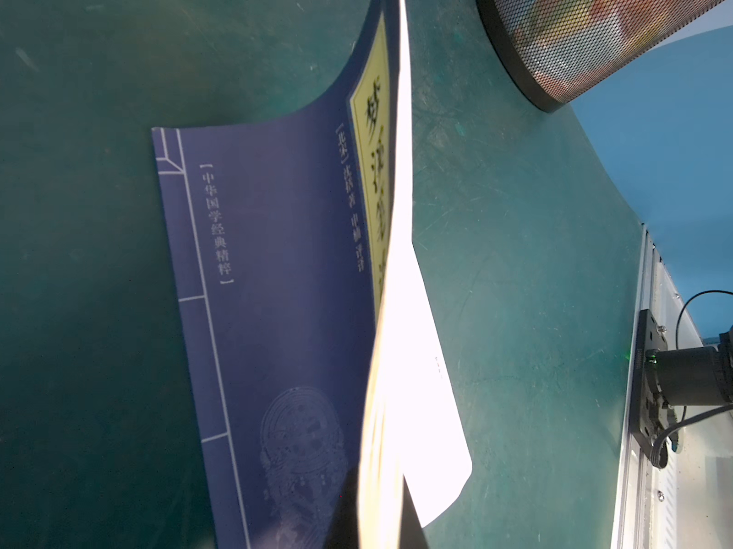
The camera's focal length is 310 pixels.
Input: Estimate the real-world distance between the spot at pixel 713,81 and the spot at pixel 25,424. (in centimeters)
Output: 62.0
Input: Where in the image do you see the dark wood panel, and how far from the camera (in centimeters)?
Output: no dark wood panel in view
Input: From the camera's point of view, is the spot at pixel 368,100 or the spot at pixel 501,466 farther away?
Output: spot at pixel 501,466
